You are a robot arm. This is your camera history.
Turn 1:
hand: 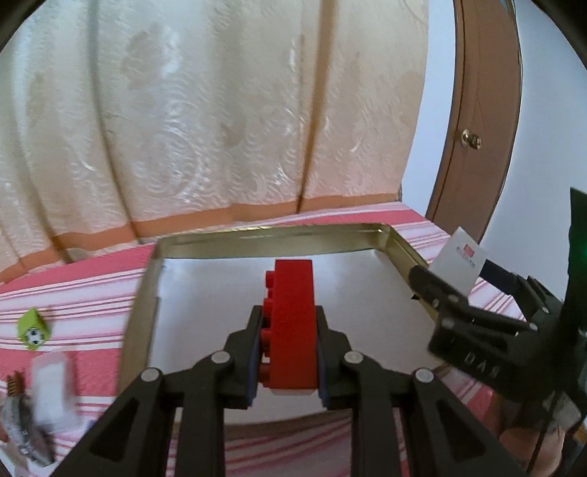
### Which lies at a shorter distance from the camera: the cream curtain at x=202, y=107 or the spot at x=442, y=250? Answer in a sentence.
Of the two, the cream curtain at x=202, y=107 and the spot at x=442, y=250, the one nearest the camera is the spot at x=442, y=250.

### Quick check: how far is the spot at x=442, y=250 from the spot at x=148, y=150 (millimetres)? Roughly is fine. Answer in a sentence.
distance from the spot at x=442, y=250 to the spot at x=148, y=150 is roughly 333 mm

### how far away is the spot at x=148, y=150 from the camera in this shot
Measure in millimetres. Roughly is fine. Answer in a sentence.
The spot at x=148, y=150 has a depth from the camera of 241 mm.

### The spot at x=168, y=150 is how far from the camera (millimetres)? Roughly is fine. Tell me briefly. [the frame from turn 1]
The scene depth at the spot at x=168, y=150 is 251 mm.

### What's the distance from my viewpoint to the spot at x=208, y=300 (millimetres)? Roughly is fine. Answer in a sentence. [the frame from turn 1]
Looking through the camera, the spot at x=208, y=300 is about 221 mm away.

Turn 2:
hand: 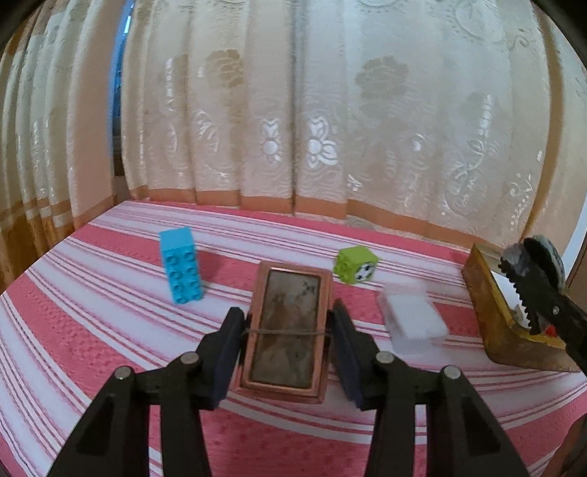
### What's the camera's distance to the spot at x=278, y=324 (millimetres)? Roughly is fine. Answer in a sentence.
The estimated depth of the spot at x=278, y=324 from the camera is 104 mm.

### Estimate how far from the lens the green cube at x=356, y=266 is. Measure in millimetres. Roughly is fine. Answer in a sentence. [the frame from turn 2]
The green cube at x=356, y=266 lies at roughly 249 mm from the camera.

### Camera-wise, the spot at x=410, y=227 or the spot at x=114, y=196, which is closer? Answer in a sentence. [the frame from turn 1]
When the spot at x=410, y=227 and the spot at x=114, y=196 are compared by distance to the camera, the closer is the spot at x=114, y=196.

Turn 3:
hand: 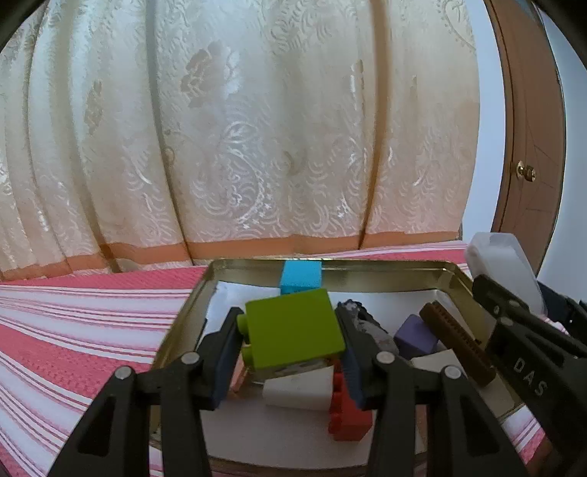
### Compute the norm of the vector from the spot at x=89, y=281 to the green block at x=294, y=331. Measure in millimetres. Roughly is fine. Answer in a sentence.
The spot at x=89, y=281 and the green block at x=294, y=331 sit about 377 mm from each other.

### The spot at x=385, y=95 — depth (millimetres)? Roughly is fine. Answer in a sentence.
The camera is separated from the spot at x=385, y=95 by 255 mm.

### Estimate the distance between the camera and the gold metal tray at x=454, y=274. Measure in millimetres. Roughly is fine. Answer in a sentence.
Measured from the camera, the gold metal tray at x=454, y=274 is 232 mm away.

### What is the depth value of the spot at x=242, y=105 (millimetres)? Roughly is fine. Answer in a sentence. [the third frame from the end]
The spot at x=242, y=105 lies at roughly 274 mm from the camera.

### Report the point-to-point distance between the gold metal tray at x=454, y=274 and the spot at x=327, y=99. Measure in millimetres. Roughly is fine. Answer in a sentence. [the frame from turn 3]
Measured in 3D, the distance from the gold metal tray at x=454, y=274 to the spot at x=327, y=99 is 268 mm.

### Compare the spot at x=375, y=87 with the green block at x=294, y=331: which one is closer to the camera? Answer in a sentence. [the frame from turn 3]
Of the spot at x=375, y=87 and the green block at x=294, y=331, the shallower in depth is the green block at x=294, y=331.

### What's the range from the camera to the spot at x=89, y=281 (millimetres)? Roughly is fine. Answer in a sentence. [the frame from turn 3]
The z-distance from the camera to the spot at x=89, y=281 is 268 mm.

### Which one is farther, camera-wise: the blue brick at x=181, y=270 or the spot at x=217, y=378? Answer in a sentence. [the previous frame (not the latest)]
Of the two, the blue brick at x=181, y=270 and the spot at x=217, y=378, the farther is the blue brick at x=181, y=270.

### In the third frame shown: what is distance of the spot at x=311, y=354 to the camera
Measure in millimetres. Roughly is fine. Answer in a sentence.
The distance between the lens and the spot at x=311, y=354 is 83 mm.

